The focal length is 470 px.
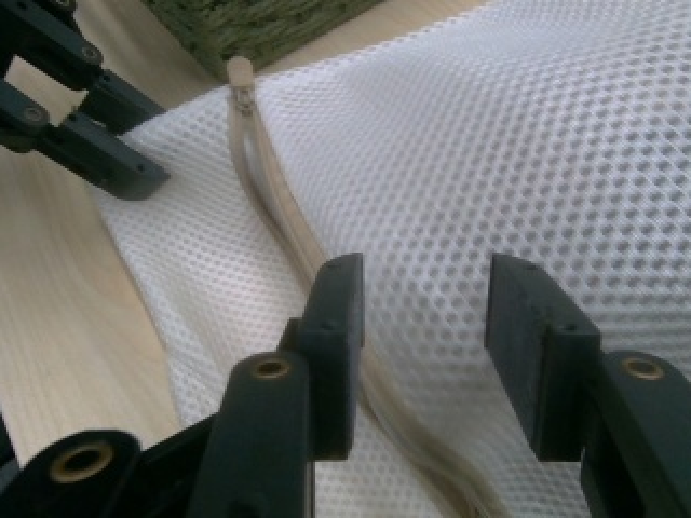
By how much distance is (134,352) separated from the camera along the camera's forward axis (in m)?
0.21

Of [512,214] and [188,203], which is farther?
[188,203]

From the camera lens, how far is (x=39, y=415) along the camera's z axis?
198 mm

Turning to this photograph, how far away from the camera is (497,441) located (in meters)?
0.11

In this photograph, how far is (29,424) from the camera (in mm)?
197

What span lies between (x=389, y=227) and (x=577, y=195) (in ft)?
0.15

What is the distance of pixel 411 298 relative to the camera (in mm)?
118

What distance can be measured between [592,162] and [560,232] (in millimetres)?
16

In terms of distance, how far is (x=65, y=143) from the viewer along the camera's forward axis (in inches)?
7.05

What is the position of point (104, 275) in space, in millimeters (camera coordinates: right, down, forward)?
(-110, 7, 223)

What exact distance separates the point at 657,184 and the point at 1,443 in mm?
368

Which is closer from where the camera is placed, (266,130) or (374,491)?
(374,491)

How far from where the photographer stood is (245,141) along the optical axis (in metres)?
0.19

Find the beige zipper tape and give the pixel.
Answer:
(279, 216)

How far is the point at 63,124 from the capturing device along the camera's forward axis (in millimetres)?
174

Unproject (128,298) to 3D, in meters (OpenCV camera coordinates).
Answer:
(-0.096, 0.018, 0.217)

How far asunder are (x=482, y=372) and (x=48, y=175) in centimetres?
24.0

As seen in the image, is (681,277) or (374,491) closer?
(681,277)
